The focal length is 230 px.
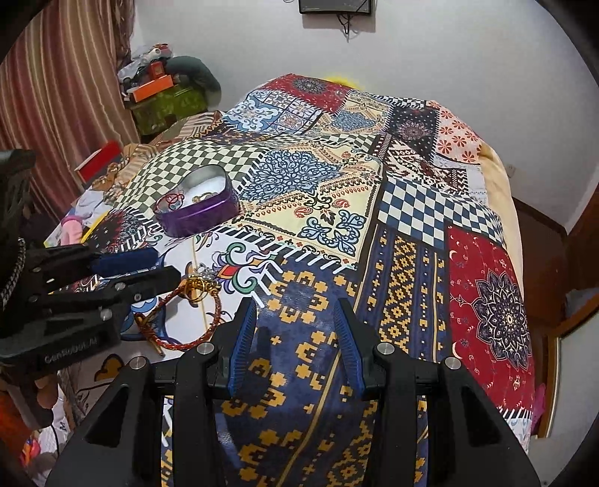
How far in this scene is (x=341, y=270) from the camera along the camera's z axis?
17.5cm

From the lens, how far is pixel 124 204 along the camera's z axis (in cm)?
30.2

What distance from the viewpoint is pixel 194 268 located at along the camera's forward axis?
17.7 cm

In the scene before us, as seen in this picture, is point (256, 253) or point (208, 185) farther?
point (208, 185)

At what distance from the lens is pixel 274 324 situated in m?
0.145

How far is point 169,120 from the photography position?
105.0cm

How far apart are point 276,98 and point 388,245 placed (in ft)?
1.738

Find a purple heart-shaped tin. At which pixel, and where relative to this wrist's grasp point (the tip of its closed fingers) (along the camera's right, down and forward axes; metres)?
(198,215), offset (-0.095, -0.069, 0.091)

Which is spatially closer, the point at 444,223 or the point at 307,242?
the point at 307,242

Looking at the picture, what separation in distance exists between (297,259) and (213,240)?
0.249 feet

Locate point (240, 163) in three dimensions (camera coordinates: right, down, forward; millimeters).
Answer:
(-73, -120, 312)

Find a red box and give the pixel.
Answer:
(99, 163)

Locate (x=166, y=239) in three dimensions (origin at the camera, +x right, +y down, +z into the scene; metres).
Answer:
(-0.144, -0.009, 0.238)

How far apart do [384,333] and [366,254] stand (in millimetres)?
72

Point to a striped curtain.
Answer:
[56,94]

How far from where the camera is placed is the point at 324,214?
212 mm

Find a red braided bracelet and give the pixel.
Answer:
(215, 318)

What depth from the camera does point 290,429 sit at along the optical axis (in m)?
0.088

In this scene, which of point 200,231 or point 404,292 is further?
point 200,231

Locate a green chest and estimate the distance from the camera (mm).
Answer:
[165, 107], 1164 mm

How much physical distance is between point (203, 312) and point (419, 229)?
0.223 m

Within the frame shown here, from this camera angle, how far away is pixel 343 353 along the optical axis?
92mm
